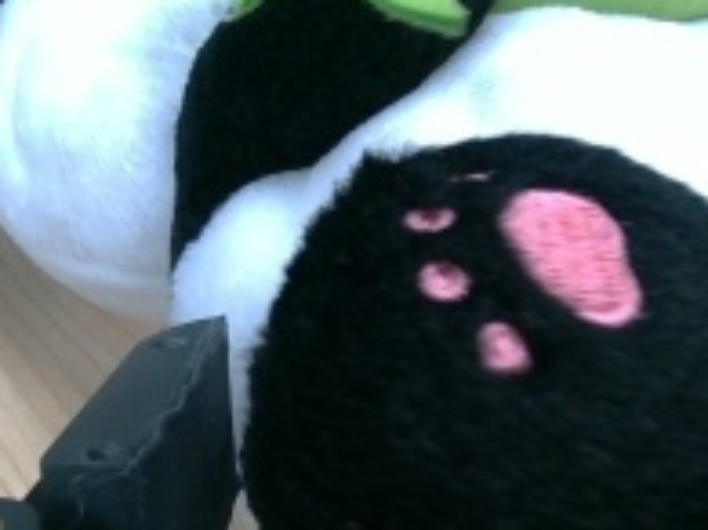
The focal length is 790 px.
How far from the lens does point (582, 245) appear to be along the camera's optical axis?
0.083 m

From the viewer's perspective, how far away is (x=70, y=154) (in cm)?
15.5

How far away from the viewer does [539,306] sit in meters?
0.080

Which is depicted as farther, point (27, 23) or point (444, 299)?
point (27, 23)

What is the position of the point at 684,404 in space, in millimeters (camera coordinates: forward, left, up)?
(75, -32, -14)

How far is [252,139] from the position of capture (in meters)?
0.130

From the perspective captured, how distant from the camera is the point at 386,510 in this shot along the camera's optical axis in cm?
7.8

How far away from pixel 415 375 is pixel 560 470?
0.056 feet

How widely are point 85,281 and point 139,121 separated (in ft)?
0.129

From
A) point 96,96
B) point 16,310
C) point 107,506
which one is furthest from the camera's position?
point 16,310

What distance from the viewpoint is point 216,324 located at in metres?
0.101

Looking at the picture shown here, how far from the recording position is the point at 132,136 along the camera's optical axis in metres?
0.151

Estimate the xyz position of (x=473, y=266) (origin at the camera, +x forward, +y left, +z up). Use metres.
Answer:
(0.083, -0.013, 0.000)

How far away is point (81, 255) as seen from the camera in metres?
0.164

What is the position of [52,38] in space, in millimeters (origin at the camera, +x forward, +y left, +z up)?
(156, 57, 43)

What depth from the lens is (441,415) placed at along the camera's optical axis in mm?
78

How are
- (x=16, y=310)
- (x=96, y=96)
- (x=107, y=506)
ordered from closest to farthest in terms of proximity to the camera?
(x=107, y=506) < (x=96, y=96) < (x=16, y=310)

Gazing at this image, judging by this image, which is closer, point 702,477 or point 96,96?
point 702,477

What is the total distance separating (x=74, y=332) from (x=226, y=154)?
114mm

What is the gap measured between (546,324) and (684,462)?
1.9 centimetres

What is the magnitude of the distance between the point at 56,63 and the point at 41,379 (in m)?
0.094

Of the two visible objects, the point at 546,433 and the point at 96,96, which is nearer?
the point at 546,433
